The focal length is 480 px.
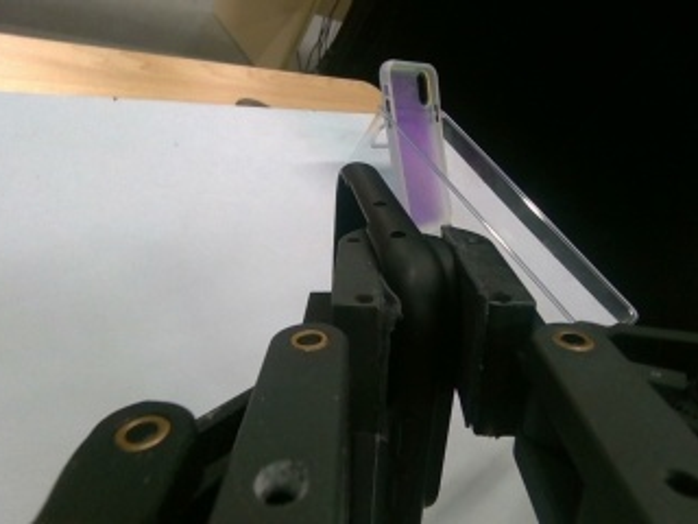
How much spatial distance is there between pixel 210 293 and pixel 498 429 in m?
0.224

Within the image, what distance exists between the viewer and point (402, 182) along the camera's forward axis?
0.398 metres

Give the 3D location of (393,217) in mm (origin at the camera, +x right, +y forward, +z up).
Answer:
(11, 112, 11)

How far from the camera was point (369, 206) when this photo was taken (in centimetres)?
12.1

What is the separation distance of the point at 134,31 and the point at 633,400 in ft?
7.266

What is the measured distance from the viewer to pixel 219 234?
1.028ft

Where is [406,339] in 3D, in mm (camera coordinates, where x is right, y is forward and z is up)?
(11, 87, -14)

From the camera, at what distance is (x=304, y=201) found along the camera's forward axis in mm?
382

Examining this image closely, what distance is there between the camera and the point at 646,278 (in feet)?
3.424

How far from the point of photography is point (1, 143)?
0.279 m

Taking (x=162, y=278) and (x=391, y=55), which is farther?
(x=391, y=55)

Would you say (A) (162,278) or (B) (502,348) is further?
(A) (162,278)

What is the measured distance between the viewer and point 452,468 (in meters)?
0.278

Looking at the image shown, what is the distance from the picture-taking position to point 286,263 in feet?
1.070

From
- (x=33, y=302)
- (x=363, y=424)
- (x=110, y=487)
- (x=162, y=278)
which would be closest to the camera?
(x=110, y=487)

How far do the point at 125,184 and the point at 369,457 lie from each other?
282mm

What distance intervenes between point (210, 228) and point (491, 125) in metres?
1.090
